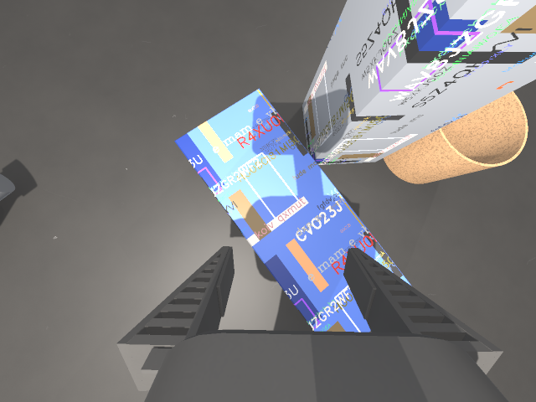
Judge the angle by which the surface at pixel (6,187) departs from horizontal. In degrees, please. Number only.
90
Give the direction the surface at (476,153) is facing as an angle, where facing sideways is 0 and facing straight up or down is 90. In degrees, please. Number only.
0
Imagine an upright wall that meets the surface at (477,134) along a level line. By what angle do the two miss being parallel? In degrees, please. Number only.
0
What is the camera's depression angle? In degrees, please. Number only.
81
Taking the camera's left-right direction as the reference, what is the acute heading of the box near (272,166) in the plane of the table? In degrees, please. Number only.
53
